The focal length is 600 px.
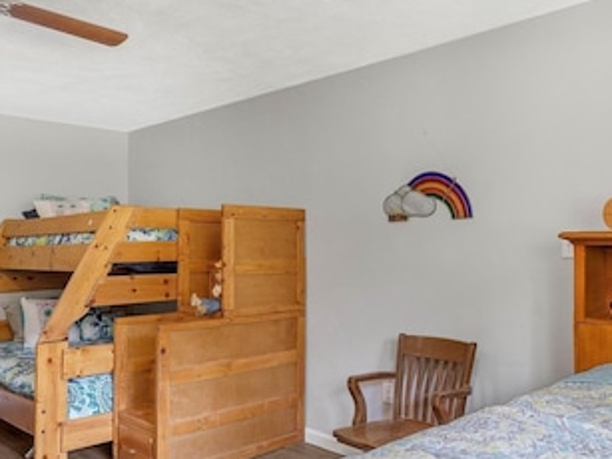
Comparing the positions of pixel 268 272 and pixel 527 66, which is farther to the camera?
pixel 268 272

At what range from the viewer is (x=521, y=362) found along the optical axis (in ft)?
9.51

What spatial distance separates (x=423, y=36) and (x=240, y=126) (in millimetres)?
1874

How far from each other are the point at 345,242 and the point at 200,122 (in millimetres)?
1923

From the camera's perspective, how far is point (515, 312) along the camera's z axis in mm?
2934

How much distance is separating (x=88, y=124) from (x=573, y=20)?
439 centimetres

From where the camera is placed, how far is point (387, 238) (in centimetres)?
359

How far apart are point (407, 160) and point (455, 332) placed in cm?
102

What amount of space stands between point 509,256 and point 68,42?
8.65ft

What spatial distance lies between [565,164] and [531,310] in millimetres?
725

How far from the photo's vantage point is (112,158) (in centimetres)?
591

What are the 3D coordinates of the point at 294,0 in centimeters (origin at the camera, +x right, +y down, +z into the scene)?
(-5, -106, 276)

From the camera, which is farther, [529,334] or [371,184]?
[371,184]

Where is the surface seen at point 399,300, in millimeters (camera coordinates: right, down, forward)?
(564, 419, 3518)

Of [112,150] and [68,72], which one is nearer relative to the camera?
[68,72]

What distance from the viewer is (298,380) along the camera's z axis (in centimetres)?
410

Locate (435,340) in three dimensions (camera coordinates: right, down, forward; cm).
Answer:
(71, 60, 318)

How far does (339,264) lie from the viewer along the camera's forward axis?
3.90 metres

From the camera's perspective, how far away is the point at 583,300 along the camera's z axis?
8.04 feet

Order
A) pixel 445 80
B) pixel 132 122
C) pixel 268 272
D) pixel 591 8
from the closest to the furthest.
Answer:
pixel 591 8
pixel 445 80
pixel 268 272
pixel 132 122

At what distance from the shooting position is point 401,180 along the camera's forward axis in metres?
3.51

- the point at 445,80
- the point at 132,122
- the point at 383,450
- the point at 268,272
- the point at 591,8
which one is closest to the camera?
the point at 383,450

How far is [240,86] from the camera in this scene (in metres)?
4.28
